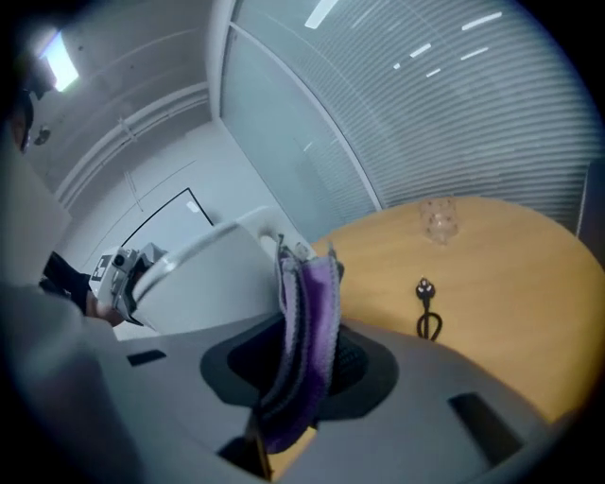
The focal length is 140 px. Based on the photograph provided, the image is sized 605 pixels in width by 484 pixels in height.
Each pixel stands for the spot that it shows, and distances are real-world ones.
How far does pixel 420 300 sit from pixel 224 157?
6.402 ft

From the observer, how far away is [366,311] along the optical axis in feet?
0.803

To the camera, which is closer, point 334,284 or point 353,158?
point 334,284

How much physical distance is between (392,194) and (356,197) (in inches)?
8.11

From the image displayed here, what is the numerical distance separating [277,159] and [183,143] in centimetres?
142.6

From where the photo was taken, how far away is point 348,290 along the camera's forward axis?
1.074 ft

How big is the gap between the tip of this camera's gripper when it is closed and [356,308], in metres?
0.216

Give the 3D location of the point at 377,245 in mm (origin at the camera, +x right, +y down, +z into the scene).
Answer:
(234, 17, 415)

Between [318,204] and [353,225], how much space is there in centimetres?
43.8

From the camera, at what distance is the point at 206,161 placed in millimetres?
1367

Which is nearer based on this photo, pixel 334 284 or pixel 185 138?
pixel 334 284

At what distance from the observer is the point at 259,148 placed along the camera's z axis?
1.135 m

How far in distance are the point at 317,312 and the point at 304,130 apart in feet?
2.962

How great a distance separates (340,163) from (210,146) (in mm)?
1632

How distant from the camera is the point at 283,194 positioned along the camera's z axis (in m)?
1.359

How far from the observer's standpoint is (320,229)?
1.253m

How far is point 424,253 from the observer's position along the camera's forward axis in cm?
26.5

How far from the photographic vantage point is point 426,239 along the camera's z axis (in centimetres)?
29.5

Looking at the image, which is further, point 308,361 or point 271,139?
point 271,139

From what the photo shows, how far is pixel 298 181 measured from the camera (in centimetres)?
104.5

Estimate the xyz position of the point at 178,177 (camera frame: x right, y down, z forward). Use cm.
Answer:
(-149.8, -75.4, 130.9)

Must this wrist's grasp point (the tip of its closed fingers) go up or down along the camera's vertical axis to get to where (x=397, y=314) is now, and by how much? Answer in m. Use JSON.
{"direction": "down", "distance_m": 0.073}

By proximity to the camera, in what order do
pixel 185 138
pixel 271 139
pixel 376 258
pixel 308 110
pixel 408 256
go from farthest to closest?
pixel 185 138, pixel 271 139, pixel 308 110, pixel 376 258, pixel 408 256

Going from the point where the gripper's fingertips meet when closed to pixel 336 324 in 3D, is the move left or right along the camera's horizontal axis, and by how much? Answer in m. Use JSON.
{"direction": "right", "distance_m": 0.024}

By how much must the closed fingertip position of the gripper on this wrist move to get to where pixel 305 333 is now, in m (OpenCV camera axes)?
(0.009, -0.002, -0.037)

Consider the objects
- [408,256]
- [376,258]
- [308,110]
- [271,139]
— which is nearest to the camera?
[408,256]

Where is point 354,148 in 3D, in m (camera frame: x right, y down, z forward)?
(0.241, -0.421, 0.574)
